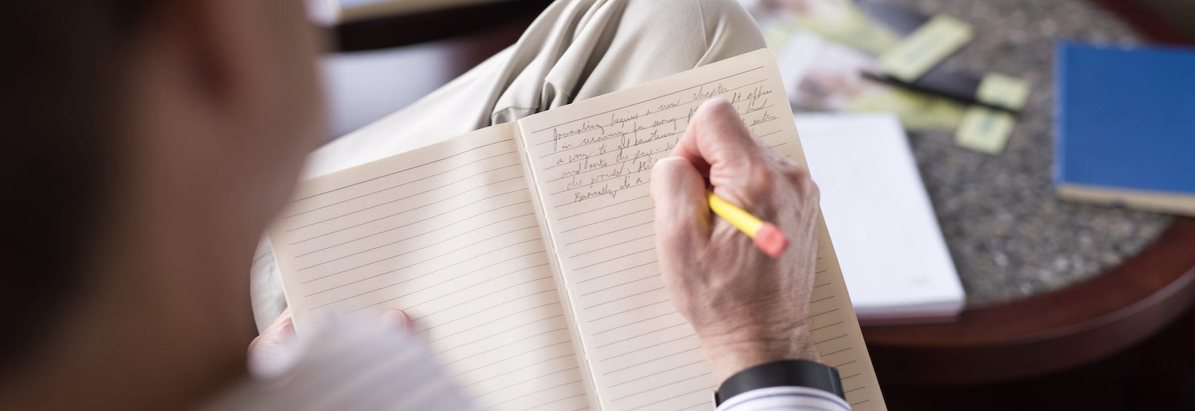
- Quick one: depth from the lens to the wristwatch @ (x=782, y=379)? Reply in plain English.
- In this image, the depth of the wristwatch @ (x=782, y=379) is roughly 15.6 inches.
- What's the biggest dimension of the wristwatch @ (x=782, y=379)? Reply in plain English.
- Lengthwise, the wristwatch @ (x=782, y=379) comes in at around 2.3 inches.
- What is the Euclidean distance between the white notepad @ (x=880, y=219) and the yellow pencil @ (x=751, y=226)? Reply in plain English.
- distance from the white notepad @ (x=880, y=219) to the yellow pencil @ (x=751, y=226) is roughly 12.0 inches
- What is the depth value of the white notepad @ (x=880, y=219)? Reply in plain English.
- Along the camera's viewing axis, the white notepad @ (x=880, y=219) is 25.4 inches out.
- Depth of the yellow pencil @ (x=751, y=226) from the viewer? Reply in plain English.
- The camera is separated from the yellow pencil @ (x=751, y=226) by 15.0 inches.
